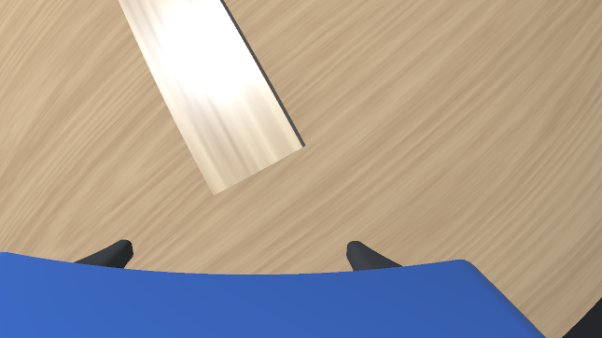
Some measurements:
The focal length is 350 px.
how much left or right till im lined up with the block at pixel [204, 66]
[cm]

Left 1.2 cm.

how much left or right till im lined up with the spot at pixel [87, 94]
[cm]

Left 7.9 cm.

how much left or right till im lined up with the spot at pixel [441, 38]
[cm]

Right 8.5 cm.

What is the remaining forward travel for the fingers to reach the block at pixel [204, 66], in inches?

About 0.6 in.

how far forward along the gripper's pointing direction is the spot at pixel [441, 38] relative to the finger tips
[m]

About 0.021 m.

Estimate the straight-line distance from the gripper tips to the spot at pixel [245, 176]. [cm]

About 2.9 cm.

